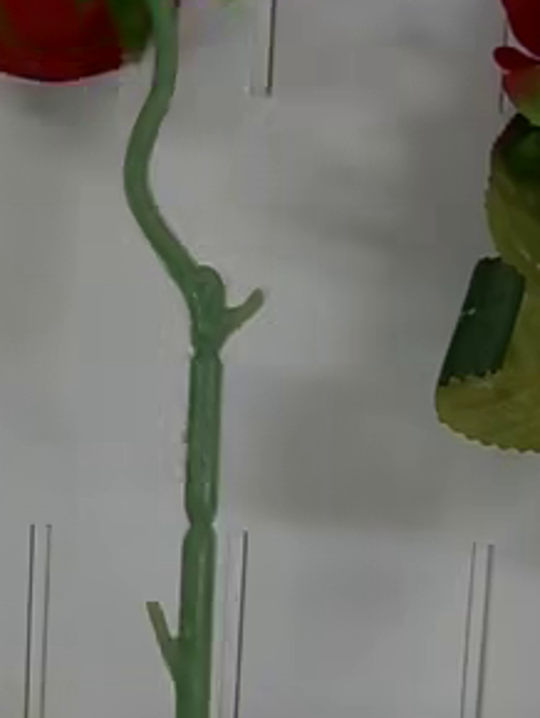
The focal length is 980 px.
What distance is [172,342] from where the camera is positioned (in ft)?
0.76

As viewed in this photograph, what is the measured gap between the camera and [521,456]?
9.35 inches

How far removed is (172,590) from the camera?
0.23m

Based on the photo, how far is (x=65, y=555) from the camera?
0.22 metres

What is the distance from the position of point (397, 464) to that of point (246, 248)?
0.06 m

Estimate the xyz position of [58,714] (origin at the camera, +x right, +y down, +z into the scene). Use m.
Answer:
(-0.050, 0.084, 0.220)

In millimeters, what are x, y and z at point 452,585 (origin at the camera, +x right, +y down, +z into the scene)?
(44, 55, 234)

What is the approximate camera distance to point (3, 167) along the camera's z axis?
9.14 inches

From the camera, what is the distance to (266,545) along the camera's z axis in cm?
22.9

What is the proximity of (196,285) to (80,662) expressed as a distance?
3.67 inches

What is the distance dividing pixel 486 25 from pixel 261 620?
149 millimetres

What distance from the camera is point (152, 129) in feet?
0.77

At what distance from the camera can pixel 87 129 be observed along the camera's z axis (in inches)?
9.24

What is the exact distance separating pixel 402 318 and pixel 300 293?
25mm

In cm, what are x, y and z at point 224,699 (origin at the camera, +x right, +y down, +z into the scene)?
(-1.1, 8.1, 22.4)

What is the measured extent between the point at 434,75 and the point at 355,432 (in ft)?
0.28

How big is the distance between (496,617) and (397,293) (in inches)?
3.21

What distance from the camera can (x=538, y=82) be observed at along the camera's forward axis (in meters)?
0.20
